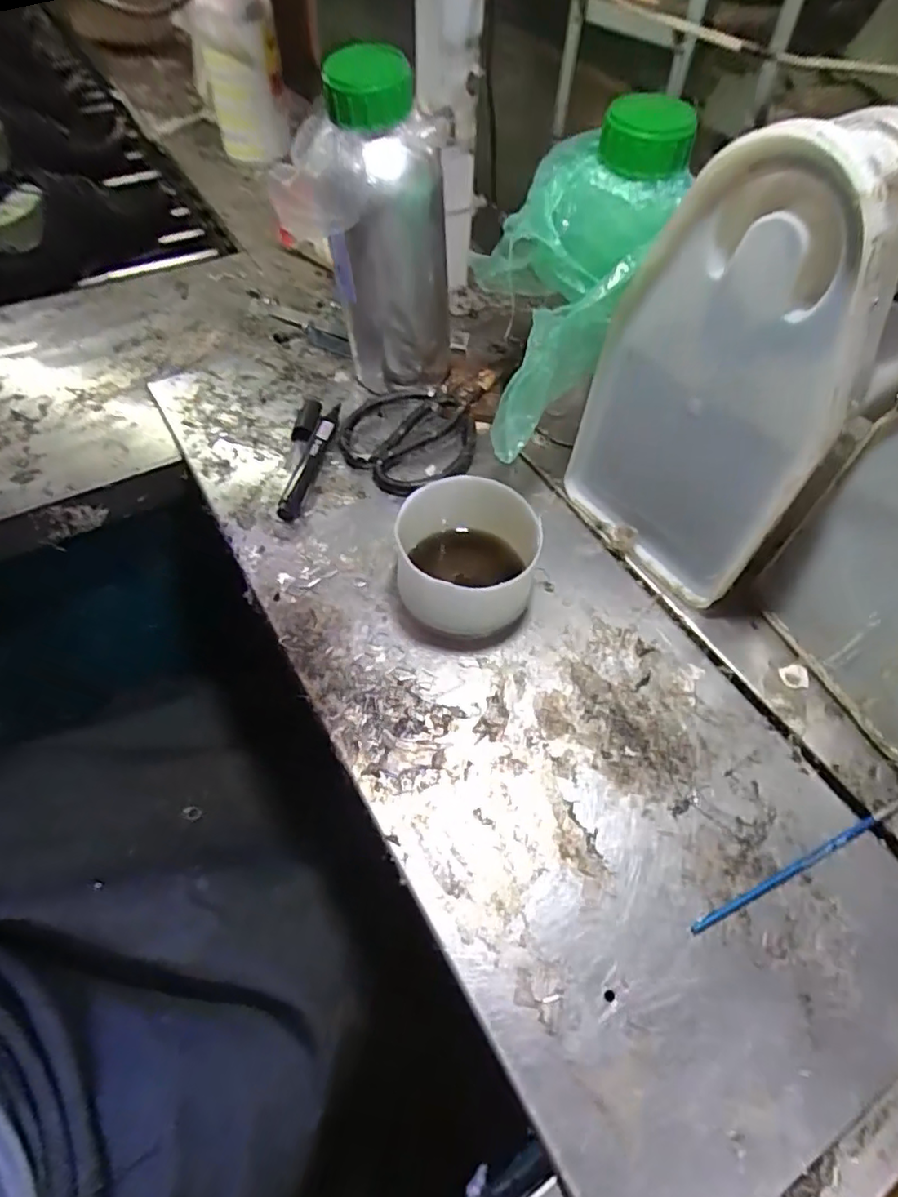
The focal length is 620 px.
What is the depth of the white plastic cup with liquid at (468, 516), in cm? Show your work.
Endpoints: (470, 475), (470, 639)
Real size ≈ 10.5 cm
Size in pixels = 639 - 475 = 164 px
Distance from the camera = focal length * real size / size in pixels = 620 * 10.5 / 164 = 39.7 cm
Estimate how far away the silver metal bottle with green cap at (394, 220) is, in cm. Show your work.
Endpoints: (378, 43), (396, 390)
Real size ≈ 25.8 cm
Size in pixels = sqrt((396 - 378)^2 + (390 - 43)^2) = 347 px
Distance from the camera = focal length * real size / size in pixels = 620 * 25.8 / 347 = 46.1 cm
